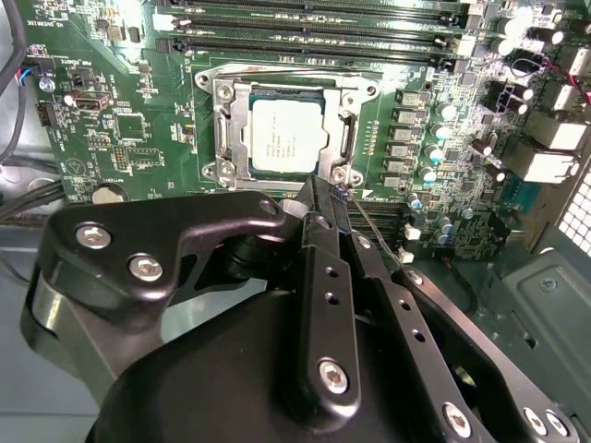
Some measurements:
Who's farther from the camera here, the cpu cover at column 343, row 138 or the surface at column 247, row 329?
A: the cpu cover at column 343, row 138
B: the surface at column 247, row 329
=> A
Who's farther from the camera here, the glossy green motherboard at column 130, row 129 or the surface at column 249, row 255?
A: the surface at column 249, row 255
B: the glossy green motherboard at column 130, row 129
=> B
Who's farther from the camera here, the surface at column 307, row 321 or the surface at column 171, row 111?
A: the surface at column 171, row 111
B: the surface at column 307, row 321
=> A
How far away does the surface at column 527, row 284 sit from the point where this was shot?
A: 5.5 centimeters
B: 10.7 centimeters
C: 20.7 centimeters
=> C
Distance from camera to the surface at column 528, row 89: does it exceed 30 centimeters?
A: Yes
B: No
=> B
